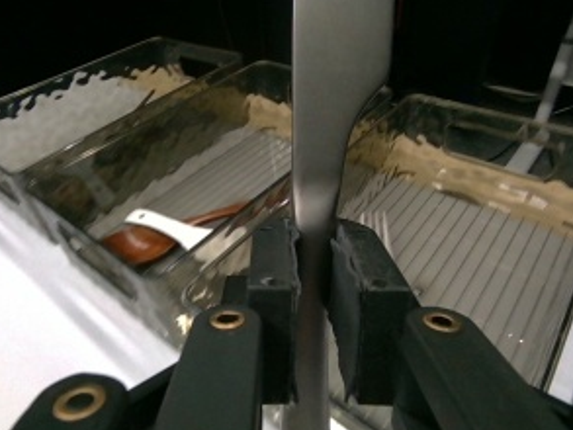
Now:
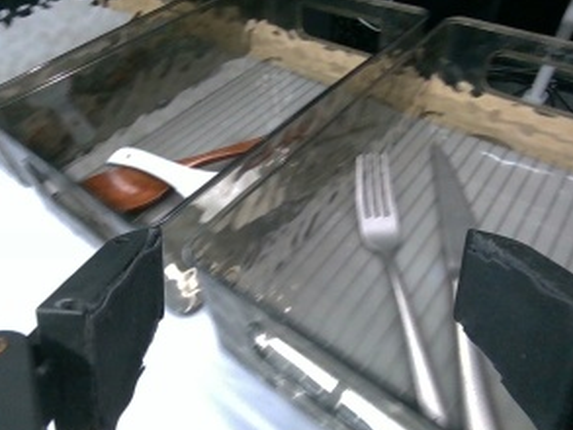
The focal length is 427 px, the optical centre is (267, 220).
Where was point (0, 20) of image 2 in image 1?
[37, 104]
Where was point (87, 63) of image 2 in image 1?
[108, 141]
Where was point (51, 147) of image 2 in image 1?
[77, 209]
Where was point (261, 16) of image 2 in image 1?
[256, 92]
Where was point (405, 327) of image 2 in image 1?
hidden
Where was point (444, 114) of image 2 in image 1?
[416, 173]
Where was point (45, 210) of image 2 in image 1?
[69, 264]
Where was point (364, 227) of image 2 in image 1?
hidden
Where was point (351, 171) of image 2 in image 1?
hidden
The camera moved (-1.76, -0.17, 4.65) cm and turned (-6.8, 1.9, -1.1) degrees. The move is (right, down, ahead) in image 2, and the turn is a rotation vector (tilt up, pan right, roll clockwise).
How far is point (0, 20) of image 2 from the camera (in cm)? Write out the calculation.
Match in image 1: (37, 104)
Lens distortion: small
Without the rotation = (37, 104) rotated by (6.8, -1.9, 1.1) degrees = (11, 40)
Parallax in y = 40 - 20 = 20 px
Pixels from centre = 40 - 220 = -180 px
Depth = (focal length * move down - pixels from centre * move ahead) / parallax = (427 * (-0.17) - (-180) * 4.65) / 20 = (-72.59 - (-837)) / 20 = 764.41 / 20 = 38.2 cm
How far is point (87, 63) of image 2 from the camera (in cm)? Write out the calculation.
Match in image 1: (108, 141)
Lens distortion: small
Without the rotation = (108, 141) rotated by (6.8, -1.9, 1.1) degrees = (89, 82)
Parallax in y = 82 - 63 = 19 px
Pixels from centre = 82 - 220 = -138 px
Depth = (focal length * move down - pixels from centre * move ahead) / parallax = (427 * (-0.17) - (-138) * 4.65) / 19 = (-72.59 - (-641.7)) / 19 = 569.11 / 19 = 30.0 cm
